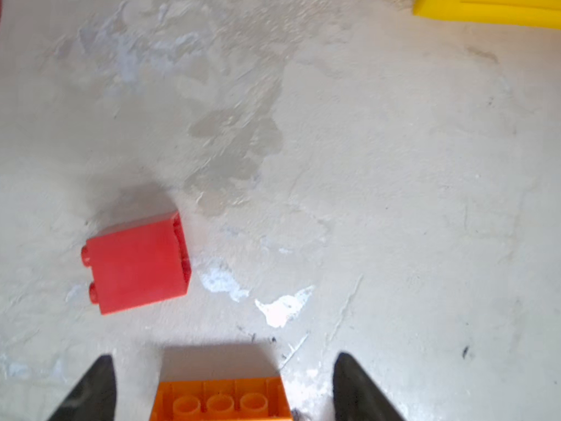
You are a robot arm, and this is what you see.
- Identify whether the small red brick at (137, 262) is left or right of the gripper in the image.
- Left
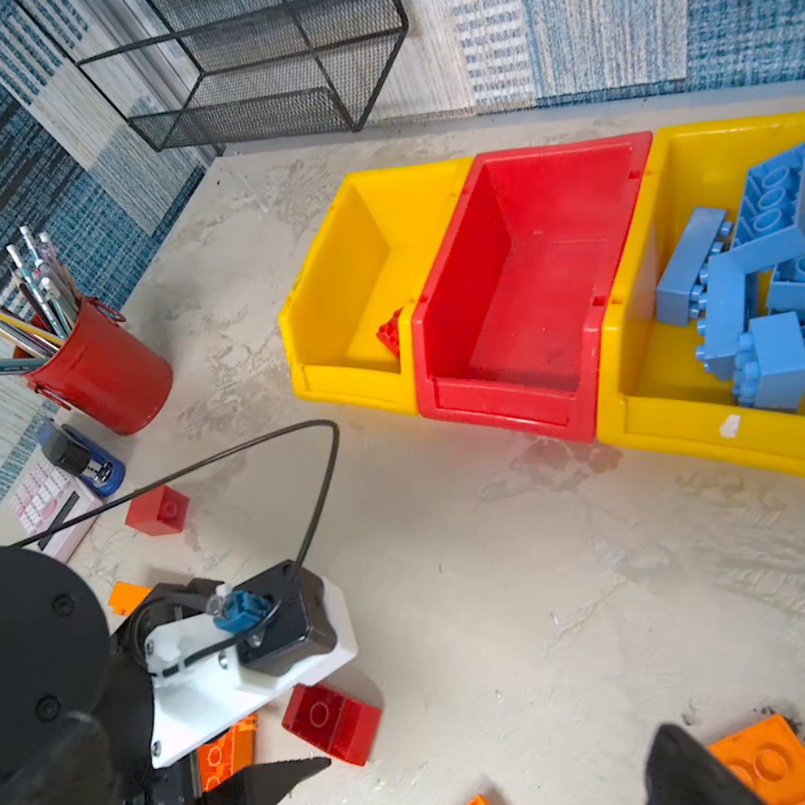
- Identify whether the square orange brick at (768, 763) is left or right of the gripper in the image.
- Right
